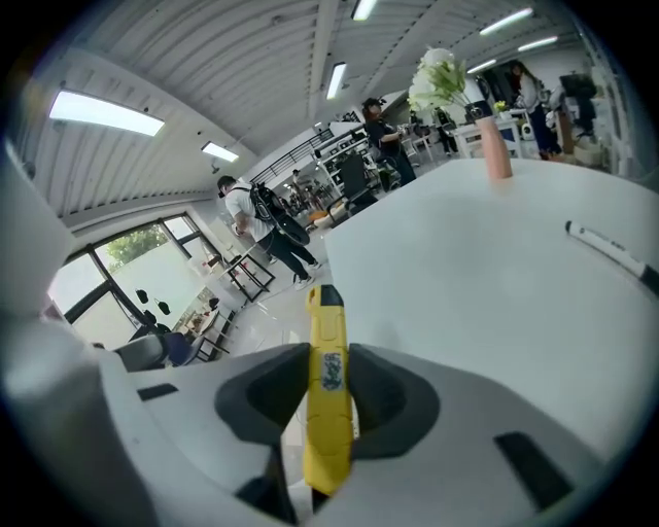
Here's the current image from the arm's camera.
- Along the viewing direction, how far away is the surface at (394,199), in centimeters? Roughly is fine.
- approximately 45 centimeters
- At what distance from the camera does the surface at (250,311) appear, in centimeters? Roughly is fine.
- approximately 247 centimeters
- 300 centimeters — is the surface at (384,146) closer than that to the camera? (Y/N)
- Y
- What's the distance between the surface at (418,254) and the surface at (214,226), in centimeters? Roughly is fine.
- approximately 445 centimeters
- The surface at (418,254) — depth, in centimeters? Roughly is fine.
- approximately 21 centimeters
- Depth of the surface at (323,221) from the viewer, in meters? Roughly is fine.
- approximately 3.62 meters
